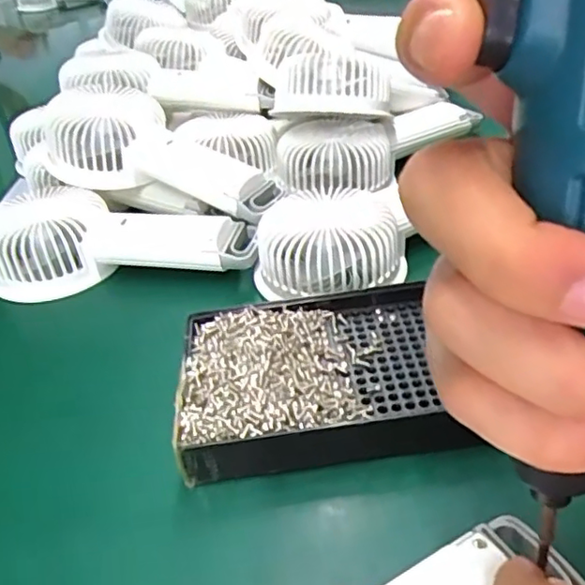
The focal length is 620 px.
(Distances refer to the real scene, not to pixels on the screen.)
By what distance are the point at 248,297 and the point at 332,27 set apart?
0.285 m

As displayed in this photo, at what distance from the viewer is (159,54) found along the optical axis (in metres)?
0.557

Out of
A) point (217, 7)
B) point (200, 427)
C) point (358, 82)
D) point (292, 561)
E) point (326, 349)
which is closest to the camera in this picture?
point (292, 561)

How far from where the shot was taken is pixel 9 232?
38.2 cm

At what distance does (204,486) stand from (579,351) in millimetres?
183

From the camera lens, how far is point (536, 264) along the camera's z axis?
4.41 inches

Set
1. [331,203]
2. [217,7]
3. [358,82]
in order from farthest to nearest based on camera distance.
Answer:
[217,7], [358,82], [331,203]

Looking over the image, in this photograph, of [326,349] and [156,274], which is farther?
[156,274]

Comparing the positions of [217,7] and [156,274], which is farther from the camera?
[217,7]

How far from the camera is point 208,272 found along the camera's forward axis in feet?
1.225

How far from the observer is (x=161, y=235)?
0.379 m

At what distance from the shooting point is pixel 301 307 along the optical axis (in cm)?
31.7

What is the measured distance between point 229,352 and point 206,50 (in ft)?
1.113

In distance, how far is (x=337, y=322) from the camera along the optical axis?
31.4 cm

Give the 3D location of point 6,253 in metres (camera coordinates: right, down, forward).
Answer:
(-0.172, -0.023, 0.369)

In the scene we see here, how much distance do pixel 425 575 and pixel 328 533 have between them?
0.165 ft

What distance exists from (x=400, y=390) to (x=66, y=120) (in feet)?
0.921

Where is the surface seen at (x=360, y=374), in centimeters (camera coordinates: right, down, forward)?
(3.1, 3.8, 28.4)

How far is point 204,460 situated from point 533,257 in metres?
0.179

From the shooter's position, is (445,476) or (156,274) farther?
(156,274)

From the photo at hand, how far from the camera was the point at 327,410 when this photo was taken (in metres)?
0.264

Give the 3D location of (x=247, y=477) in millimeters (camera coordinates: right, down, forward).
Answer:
(-19, 79, 262)

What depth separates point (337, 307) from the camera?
0.320 metres
